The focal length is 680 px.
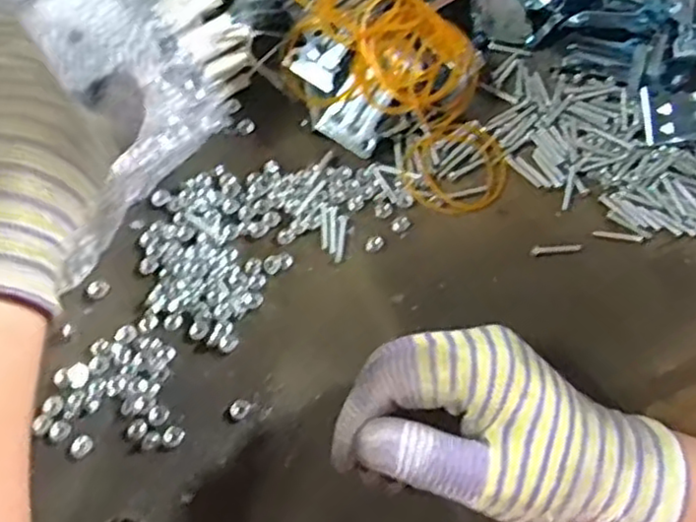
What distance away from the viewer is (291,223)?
1.273ft

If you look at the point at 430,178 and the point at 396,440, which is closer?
the point at 396,440

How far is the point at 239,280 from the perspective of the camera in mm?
377

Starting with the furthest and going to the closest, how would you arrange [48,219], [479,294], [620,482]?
[479,294] → [620,482] → [48,219]

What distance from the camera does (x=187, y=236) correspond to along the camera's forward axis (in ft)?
1.264

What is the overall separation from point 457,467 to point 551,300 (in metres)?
0.139

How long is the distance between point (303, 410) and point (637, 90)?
0.273 metres

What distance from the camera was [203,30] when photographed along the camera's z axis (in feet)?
1.153

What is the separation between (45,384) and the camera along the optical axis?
1.165 ft

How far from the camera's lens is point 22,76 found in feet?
0.870

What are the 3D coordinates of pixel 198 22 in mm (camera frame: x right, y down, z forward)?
(-75, -121, 345)

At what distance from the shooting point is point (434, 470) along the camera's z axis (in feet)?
0.884

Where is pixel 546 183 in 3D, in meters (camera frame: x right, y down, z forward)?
(0.118, -0.046, 0.398)

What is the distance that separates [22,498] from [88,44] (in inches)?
8.05

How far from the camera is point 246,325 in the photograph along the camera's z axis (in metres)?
0.367

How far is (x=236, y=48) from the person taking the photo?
394 millimetres

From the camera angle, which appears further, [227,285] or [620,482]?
[227,285]

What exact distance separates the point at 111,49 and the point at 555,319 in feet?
0.874

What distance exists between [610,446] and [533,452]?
39mm

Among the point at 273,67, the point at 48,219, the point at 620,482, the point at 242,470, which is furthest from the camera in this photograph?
the point at 273,67

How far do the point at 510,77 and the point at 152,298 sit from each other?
0.254m

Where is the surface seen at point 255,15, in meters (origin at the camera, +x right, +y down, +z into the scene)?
(-0.052, -0.138, 0.382)
